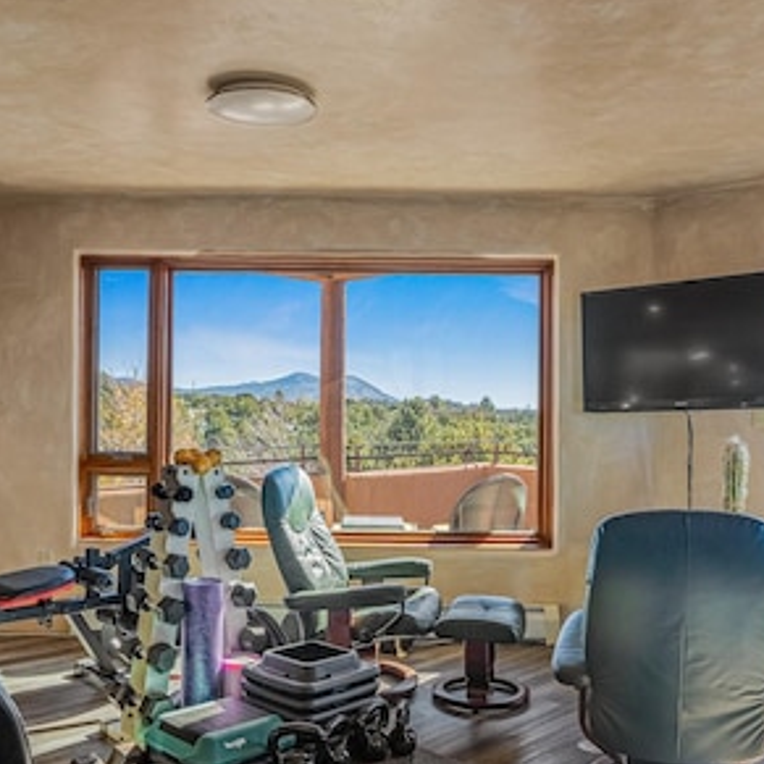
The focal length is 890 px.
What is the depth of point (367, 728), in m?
3.247
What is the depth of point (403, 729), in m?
3.312
